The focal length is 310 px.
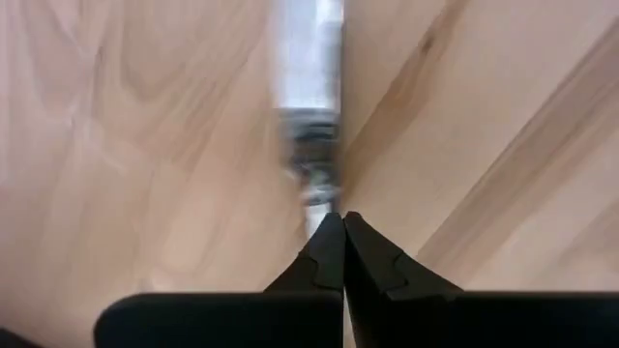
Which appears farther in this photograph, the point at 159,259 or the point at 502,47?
the point at 159,259

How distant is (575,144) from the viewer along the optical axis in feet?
0.34

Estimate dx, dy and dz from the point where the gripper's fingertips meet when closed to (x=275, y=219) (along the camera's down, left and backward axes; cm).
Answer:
(-0.2, 2.5, -1.4)

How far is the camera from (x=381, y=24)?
0.10 m

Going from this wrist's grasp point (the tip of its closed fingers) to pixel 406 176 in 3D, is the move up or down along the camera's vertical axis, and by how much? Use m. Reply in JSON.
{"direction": "up", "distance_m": 0.019}

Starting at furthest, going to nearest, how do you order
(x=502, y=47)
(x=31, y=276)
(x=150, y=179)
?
1. (x=31, y=276)
2. (x=150, y=179)
3. (x=502, y=47)

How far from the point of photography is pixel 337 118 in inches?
4.21

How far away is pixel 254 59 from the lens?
0.10 m

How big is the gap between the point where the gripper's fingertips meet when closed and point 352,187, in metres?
0.02

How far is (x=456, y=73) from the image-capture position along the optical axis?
100mm

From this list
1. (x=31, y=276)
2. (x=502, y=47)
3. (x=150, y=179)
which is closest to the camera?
(x=502, y=47)

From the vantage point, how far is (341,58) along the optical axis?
3.99 inches

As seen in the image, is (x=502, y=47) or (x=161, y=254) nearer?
(x=502, y=47)

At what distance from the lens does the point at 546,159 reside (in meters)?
0.11

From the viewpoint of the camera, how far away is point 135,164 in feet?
0.39

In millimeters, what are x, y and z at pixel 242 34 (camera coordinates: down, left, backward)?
(-46, 23, -101)

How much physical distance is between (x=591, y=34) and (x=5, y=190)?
21.9cm

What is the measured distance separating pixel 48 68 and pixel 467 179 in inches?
6.06

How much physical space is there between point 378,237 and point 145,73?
95mm

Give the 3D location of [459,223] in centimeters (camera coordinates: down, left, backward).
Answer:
(1.8, -5.6, -11.8)

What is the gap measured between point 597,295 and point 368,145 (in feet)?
0.26

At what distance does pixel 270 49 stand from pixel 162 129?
49mm

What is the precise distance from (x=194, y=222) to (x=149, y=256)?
0.03 m

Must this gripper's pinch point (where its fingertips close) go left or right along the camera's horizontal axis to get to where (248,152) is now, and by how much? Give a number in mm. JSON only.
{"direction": "left", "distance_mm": 33}

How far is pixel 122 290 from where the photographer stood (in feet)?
0.47

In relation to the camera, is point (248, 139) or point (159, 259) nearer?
point (248, 139)

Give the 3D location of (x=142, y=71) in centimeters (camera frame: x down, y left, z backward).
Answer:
(-3.7, 5.9, -10.7)
